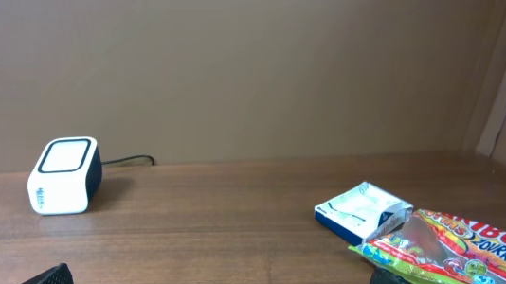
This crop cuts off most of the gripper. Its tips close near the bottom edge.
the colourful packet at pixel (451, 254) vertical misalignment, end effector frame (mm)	down by 159
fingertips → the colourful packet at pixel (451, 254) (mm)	368
